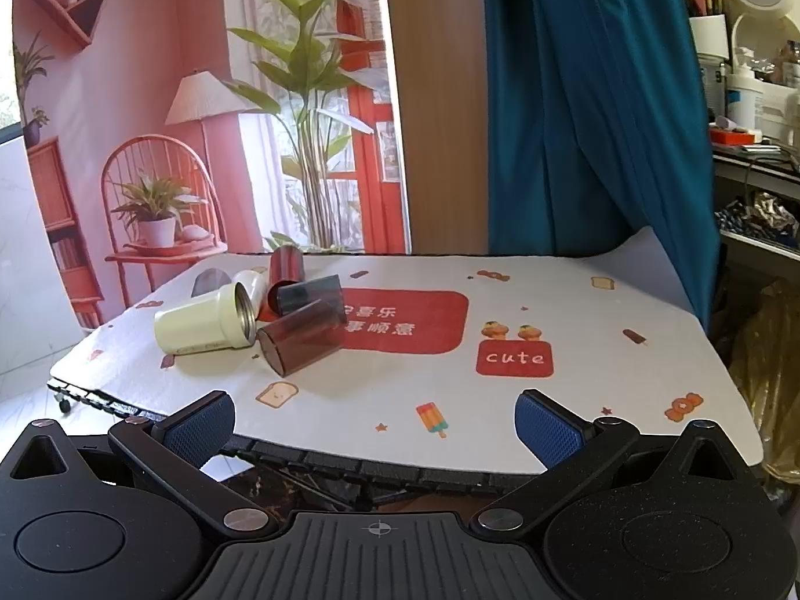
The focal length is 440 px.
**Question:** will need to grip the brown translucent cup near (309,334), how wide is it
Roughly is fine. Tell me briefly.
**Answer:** The real width of the brown translucent cup near (309,334) is roughly 7 cm.

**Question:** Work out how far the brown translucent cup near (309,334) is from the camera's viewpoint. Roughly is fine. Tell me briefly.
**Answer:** The z-distance from the camera to the brown translucent cup near (309,334) is 54 cm.

